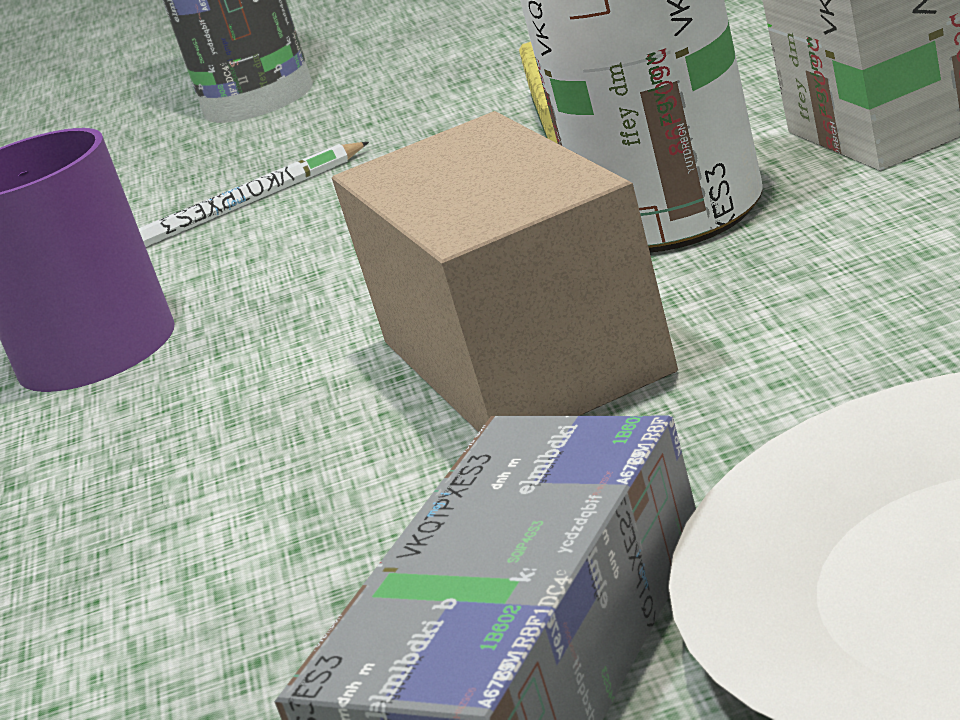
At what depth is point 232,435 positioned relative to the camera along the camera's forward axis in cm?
62.2

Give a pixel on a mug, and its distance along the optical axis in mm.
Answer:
(73, 265), 677 mm

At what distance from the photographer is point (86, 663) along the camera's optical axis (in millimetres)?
514

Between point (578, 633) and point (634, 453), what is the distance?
0.198ft

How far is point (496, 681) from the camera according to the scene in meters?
0.386

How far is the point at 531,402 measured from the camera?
1.828 ft

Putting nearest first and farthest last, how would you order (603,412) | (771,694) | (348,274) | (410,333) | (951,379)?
(771,694)
(951,379)
(603,412)
(410,333)
(348,274)

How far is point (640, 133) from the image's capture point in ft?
2.090

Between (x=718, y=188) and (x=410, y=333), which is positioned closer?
(x=410, y=333)

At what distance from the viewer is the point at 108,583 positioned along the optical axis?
55.2 centimetres

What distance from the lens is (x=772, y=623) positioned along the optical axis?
0.428 meters

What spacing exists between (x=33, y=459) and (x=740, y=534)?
11.90 inches

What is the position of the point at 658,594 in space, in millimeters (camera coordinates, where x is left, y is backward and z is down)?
(-47, -459, 62)

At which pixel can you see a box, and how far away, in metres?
[508,271], 0.538 metres

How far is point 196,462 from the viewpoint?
2.004 ft

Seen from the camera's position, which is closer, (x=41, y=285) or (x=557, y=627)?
(x=557, y=627)

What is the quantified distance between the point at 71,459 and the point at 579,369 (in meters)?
0.202

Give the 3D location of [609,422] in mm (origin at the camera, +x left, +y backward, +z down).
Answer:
(-36, -475, 17)

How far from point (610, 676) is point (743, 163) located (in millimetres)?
282
